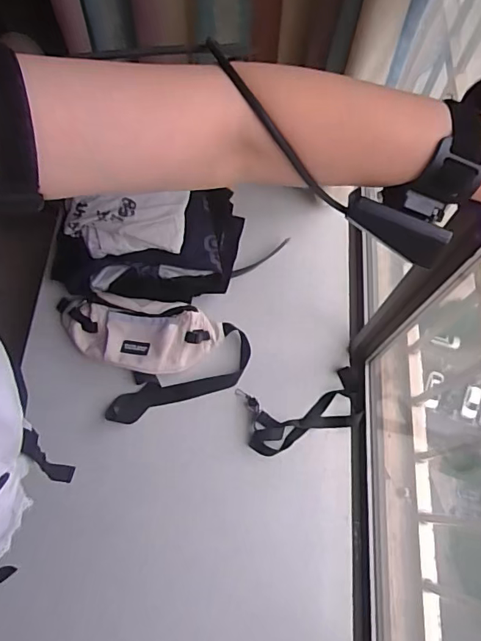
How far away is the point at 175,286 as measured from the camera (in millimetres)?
1013

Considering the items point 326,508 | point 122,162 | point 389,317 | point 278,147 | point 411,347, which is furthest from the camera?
point 411,347

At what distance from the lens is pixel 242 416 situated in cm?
97.0

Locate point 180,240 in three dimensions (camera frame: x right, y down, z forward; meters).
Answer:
(-0.124, -0.166, 0.976)

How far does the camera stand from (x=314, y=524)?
933 mm

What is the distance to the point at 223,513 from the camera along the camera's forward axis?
92.5 centimetres

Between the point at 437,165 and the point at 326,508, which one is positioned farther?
the point at 326,508

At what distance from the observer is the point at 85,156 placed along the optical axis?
0.811 ft

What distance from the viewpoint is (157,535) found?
0.892 meters

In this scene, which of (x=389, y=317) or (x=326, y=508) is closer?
(x=389, y=317)

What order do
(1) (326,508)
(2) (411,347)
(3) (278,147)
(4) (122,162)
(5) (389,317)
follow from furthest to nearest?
(2) (411,347) > (1) (326,508) > (5) (389,317) > (3) (278,147) > (4) (122,162)

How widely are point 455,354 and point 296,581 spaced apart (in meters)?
0.548

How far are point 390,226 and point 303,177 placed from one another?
0.068 m

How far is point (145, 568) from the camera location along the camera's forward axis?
0.866 meters

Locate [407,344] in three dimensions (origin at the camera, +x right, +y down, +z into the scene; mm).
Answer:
(372, 54, 1052)

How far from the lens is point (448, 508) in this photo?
906 millimetres

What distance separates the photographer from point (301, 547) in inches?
36.05

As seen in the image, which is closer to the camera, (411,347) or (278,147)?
(278,147)

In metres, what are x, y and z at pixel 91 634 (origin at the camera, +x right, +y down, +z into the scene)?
(-0.250, 0.527, 0.792)

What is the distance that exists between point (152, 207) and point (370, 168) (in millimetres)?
739

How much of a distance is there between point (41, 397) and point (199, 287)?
388 mm

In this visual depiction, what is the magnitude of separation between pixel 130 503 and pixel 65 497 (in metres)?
0.120

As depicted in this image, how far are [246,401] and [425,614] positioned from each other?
1.650ft
